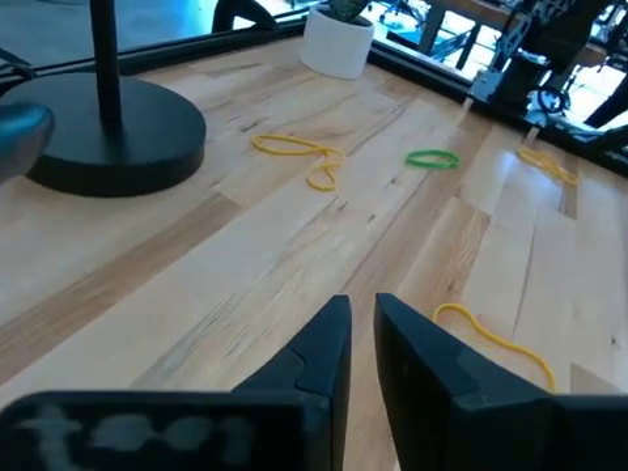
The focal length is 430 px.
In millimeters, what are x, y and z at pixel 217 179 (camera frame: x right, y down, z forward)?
(-81, -47, 363)

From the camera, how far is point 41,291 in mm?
244

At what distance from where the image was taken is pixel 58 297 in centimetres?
24.4

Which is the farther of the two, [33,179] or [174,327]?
[33,179]

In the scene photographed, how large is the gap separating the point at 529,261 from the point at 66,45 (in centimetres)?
282.9

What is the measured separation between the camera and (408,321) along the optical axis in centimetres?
8.8

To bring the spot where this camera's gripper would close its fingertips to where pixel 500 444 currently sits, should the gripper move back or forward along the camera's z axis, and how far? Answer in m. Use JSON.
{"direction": "back", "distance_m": 0.063}

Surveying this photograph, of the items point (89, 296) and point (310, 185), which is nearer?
point (89, 296)

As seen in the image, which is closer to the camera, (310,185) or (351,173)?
(310,185)

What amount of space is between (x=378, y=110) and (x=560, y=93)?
0.30m

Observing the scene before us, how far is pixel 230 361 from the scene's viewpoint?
0.784 ft

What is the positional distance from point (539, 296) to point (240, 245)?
0.824 feet

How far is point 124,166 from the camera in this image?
1.005 feet

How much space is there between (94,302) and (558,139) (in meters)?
0.66

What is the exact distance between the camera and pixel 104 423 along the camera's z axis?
3.5 centimetres

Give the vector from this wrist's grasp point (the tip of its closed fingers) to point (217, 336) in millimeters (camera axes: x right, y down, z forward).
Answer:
(-70, 39, 140)

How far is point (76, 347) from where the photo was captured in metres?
0.22

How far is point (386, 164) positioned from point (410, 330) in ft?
1.29

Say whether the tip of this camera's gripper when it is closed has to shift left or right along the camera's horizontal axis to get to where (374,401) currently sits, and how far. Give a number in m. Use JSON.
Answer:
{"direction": "right", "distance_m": 0.021}

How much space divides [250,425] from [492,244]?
1.296 feet

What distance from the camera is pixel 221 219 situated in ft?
1.08

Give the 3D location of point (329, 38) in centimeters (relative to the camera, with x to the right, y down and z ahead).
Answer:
(2.1, -27.7, 59.7)

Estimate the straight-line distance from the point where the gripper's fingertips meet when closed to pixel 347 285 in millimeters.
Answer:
198

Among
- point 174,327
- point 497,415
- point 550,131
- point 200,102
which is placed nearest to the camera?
point 497,415

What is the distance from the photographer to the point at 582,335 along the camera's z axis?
324 mm

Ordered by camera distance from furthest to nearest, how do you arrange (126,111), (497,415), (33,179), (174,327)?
(126,111), (33,179), (174,327), (497,415)

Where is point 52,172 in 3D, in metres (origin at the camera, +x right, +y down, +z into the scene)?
(-0.181, -0.044, 0.298)
